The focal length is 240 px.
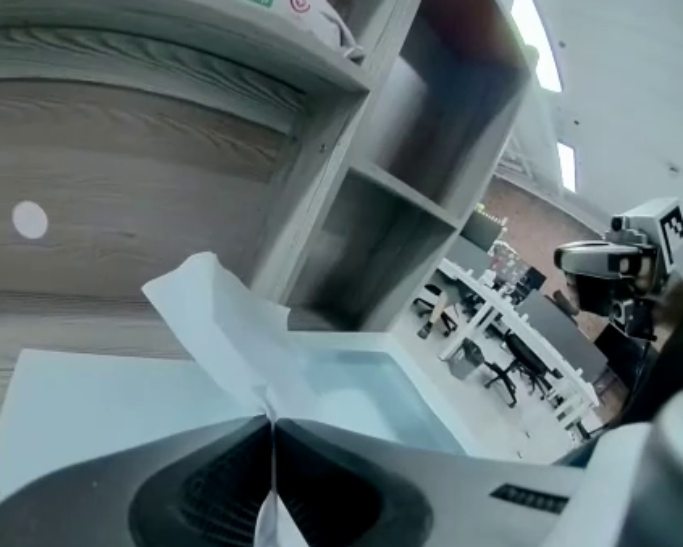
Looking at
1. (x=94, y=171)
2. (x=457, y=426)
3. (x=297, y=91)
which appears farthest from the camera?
(x=457, y=426)

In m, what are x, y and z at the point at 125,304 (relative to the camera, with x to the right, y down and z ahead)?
(-0.303, 0.038, 0.256)

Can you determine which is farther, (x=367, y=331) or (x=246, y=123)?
(x=367, y=331)

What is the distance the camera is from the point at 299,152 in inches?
10.33

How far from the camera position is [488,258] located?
85.20 inches

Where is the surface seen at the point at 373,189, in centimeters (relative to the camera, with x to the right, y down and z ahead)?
(5.8, -14.3, 42.5)

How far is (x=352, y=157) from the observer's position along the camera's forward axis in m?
0.22

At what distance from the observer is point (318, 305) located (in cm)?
51.8

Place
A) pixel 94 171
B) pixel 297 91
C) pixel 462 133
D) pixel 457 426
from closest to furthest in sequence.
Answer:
1. pixel 94 171
2. pixel 297 91
3. pixel 457 426
4. pixel 462 133

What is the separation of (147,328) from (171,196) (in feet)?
0.58

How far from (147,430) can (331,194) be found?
28.1 cm

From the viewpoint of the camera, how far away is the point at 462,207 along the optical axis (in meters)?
0.39

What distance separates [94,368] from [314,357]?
0.863ft

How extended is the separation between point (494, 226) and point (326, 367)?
7.878ft

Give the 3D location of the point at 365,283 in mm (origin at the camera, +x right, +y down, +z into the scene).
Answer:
(50, 20, 514)

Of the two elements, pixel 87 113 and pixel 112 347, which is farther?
pixel 112 347

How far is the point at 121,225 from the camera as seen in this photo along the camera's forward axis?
0.722 ft

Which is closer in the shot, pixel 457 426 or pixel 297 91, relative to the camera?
pixel 297 91

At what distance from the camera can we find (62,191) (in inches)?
6.12

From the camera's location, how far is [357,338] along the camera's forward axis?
38.3 centimetres

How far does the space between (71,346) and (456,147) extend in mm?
618

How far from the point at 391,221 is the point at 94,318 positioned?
0.51 metres

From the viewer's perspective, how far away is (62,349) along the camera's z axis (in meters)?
0.15
